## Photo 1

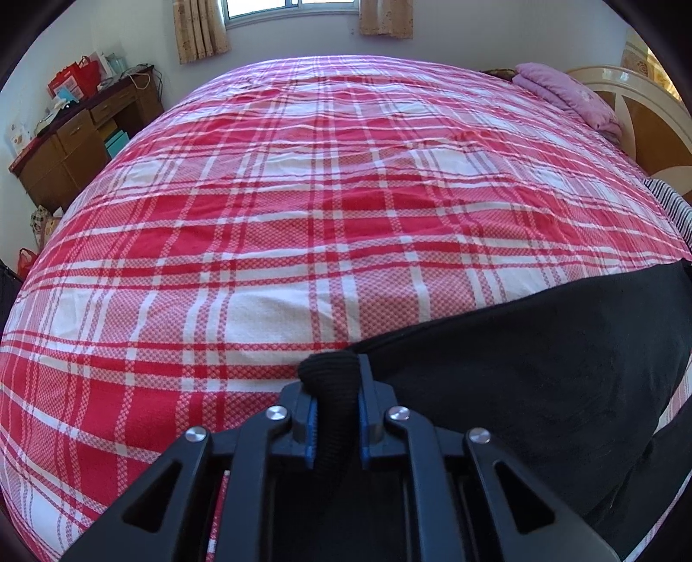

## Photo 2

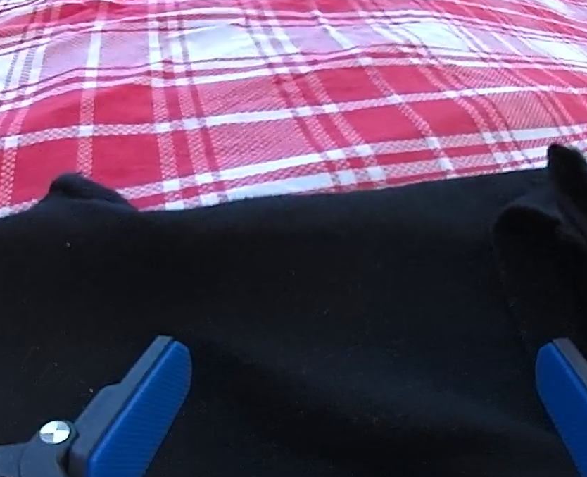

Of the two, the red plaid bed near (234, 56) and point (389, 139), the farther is the red plaid bed near (234, 56).
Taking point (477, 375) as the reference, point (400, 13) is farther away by 18.3 cm.
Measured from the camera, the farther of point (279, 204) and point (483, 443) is point (279, 204).
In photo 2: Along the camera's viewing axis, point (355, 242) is 14.8 cm out.
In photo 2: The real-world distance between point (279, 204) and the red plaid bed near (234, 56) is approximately 13.7 cm.
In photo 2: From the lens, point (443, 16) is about 32.4 cm away.
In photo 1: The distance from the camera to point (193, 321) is 12.3 cm.
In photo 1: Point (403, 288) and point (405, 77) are 62.6 cm apart.
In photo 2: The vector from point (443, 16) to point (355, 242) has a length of 28.2 cm.
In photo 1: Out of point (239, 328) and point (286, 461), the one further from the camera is point (239, 328).
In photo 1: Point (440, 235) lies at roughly 16.2 cm from the camera.
